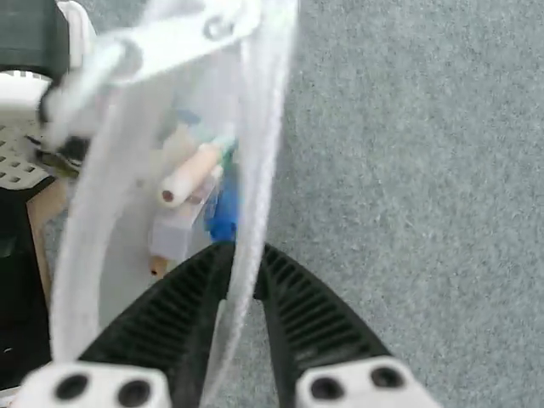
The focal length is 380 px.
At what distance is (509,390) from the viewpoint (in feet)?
1.189

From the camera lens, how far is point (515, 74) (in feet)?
1.201

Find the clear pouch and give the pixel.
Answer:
(120, 195)

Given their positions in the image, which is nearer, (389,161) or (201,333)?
(201,333)

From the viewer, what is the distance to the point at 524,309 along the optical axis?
0.367 metres

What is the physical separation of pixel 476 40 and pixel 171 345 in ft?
1.266

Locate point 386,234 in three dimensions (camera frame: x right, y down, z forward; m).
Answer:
(0.102, 0.029, 0.331)

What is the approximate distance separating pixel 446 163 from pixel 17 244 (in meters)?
0.344

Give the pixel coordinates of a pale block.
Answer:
[174, 234]

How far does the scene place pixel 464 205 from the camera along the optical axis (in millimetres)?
351

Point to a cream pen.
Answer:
(191, 174)

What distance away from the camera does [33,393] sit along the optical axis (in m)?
0.068

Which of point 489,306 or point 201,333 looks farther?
point 489,306

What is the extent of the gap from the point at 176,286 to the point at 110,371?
1.32 inches

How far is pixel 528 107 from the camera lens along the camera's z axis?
370 millimetres

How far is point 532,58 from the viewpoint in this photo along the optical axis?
1.218 feet

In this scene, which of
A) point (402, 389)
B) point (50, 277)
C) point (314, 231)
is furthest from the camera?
point (314, 231)

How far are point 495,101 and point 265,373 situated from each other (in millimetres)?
316

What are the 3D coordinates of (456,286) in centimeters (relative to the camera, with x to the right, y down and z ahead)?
(17.0, 7.7, 34.8)

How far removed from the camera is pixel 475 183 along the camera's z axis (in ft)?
1.162
